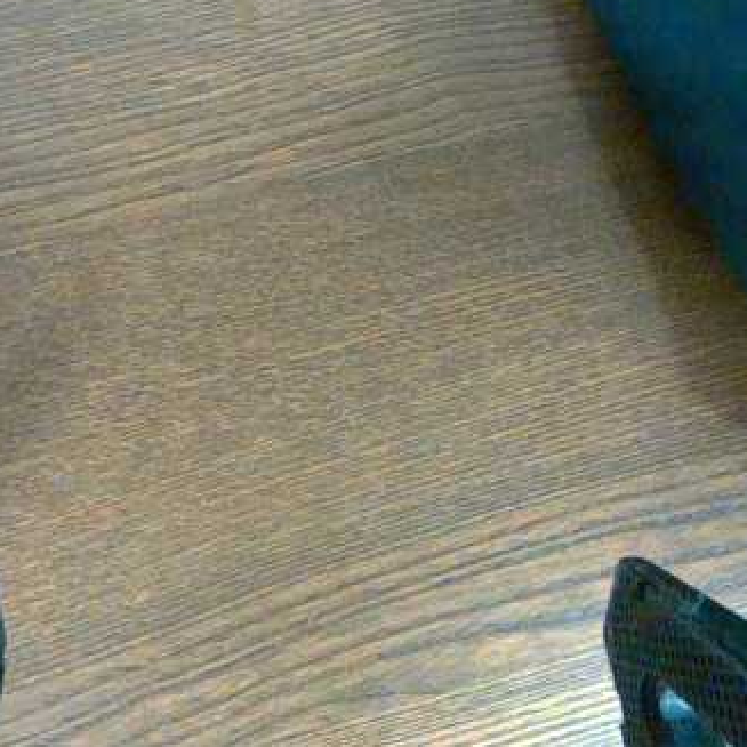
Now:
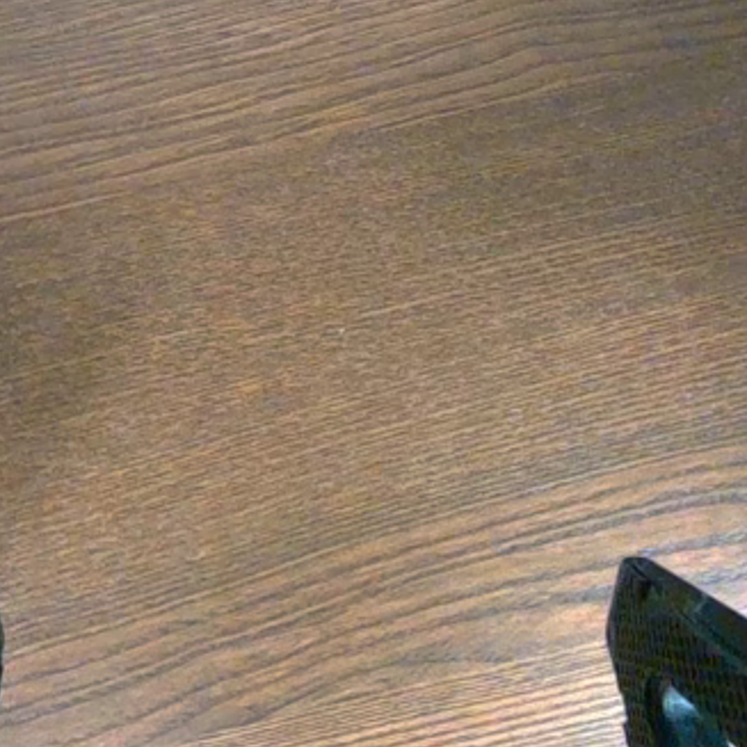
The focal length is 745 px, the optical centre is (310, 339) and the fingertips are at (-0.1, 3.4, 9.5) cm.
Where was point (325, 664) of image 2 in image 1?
[265, 705]
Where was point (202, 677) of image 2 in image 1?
[141, 724]
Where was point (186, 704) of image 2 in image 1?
out of view
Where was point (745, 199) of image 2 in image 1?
[655, 238]
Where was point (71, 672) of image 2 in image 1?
[8, 726]
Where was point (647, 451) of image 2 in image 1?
[571, 481]
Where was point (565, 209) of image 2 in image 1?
[488, 249]
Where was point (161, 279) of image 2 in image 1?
[95, 325]
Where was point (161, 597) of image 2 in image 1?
[99, 644]
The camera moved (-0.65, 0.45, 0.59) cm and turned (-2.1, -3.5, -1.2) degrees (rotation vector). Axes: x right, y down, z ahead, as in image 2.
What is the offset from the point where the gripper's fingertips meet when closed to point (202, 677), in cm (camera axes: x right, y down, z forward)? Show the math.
In image 1: (141, 724)
Lens distortion: small
Corrected for the turn = (141, 724) rotated by (2.1, 3.5, 1.2) degrees = (183, 683)
Disparity in x = 183 - 202 = -19 px
Pixels from centre = 183 - 310 = -127 px
Depth = (focal length * move right - pixels from centre * move ahead) / disparity = (745 * (-0.65) - (-127) * 0.59) / (-19) = (-484.25 - (-74.93)) / (-19) = -409.32 / (-19) = 21.5 cm
Right of the camera = (x - centre x) * depth / focal length = (202 - 310) * 21.5 / 745 = -3.1 cm
Down from the camera = (y - centre y) * depth / focal length = (677 - 339) * 21.5 / 745 = 9.8 cm
Offset = (right, down, depth) - fingertips = (-3.1, 9.8, 21.5) - (-0.1, 3.4, 9.5) = (-3.0, 6.4, 12.0) cm
Between the fingers? no
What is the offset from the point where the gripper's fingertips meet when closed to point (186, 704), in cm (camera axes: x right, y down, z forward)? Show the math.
In image 1: out of view, so can't triangulate
Estimated depth: about 21.2 cm
Right of the camera = (x - centre x) * depth / focal length = (186 - 310) * 21.2 / 745 = -3.5 cm
Down from the camera = (y - centre y) * depth / focal length = (704 - 339) * 21.2 / 745 = 10.4 cm
Offset = (right, down, depth) - fingertips = (-3.5, 10.4, 21.2) - (-0.1, 3.4, 9.5) = (-3.4, 7.0, 11.7) cm
Between the fingers? no
